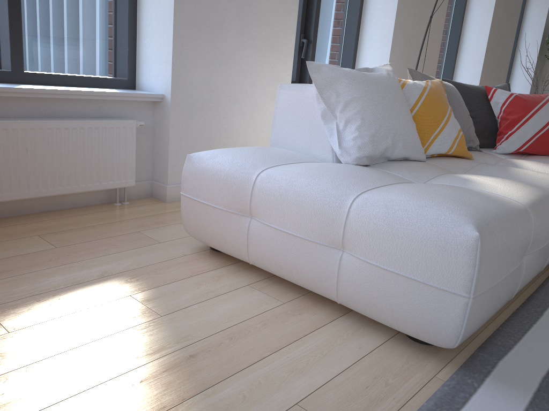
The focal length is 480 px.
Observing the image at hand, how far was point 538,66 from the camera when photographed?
7574 mm

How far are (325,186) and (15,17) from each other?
1.74m

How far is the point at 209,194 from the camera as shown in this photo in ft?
6.16

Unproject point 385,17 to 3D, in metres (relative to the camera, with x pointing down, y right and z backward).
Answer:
(-1.64, 0.96, -4.14)

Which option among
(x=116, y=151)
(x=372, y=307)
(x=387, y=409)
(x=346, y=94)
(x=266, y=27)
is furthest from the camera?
(x=266, y=27)

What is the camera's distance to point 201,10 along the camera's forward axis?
2.60 meters

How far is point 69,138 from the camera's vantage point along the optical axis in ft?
7.42

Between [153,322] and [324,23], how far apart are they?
3405 mm

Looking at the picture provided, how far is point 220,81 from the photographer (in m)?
2.81

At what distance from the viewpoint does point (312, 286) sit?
5.33 feet

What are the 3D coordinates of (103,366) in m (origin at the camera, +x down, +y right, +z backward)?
(0.41, -0.43, -1.20)

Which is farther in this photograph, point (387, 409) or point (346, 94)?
point (346, 94)

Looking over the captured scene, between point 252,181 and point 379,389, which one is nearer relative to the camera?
point 379,389

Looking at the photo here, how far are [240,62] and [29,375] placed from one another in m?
2.20

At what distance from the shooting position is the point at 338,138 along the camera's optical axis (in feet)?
6.55

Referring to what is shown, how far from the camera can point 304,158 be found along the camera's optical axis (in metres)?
2.01

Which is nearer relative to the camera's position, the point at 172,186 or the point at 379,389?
the point at 379,389

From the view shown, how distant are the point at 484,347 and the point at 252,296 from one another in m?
0.76

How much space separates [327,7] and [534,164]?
7.89 feet

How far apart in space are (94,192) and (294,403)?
71.1 inches

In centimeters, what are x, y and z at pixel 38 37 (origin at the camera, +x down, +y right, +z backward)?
(-87, -121, -245)

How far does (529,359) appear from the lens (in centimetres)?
140

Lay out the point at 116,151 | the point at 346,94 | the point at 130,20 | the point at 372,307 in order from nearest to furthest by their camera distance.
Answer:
the point at 372,307, the point at 346,94, the point at 116,151, the point at 130,20
